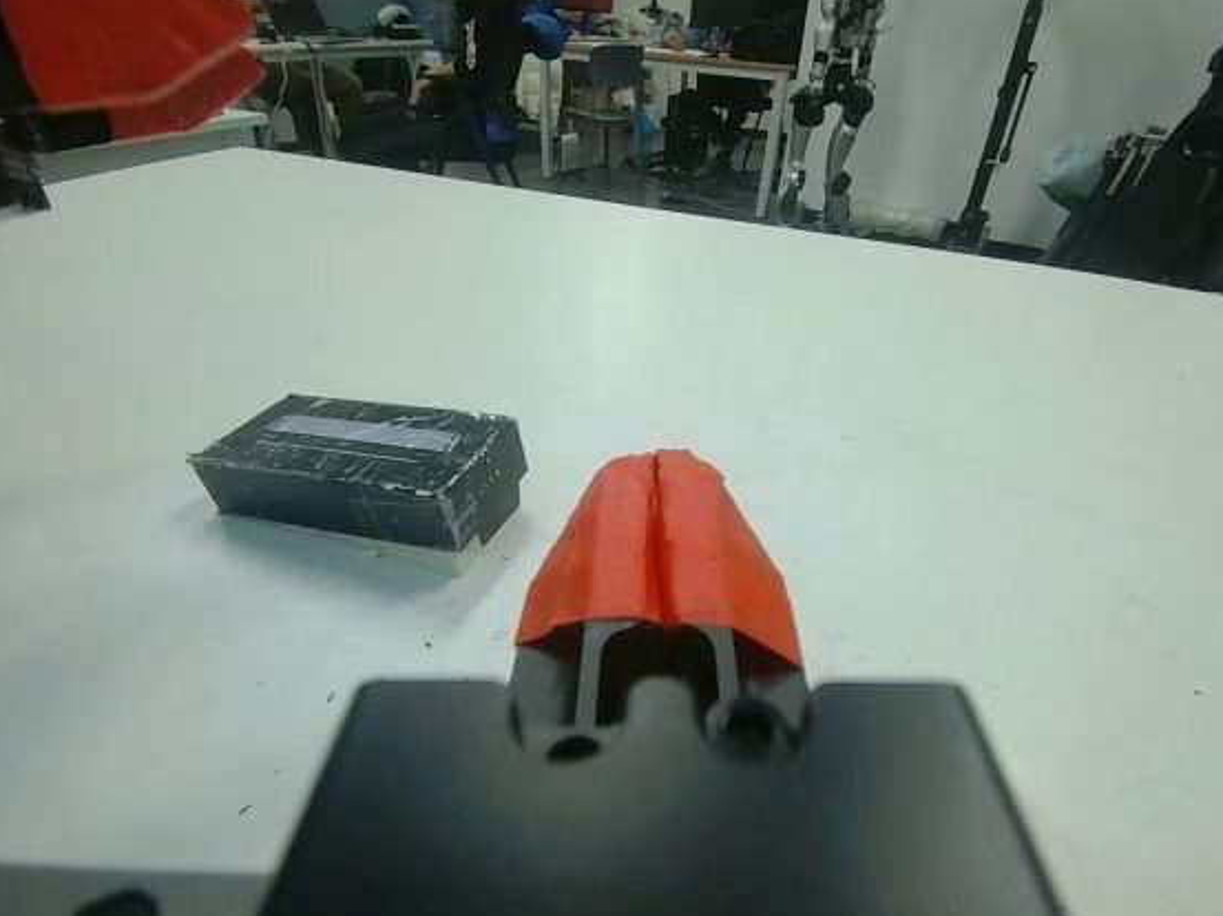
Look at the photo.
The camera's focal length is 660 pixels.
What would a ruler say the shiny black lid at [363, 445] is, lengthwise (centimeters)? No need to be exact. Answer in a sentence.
My estimate is 12 cm.

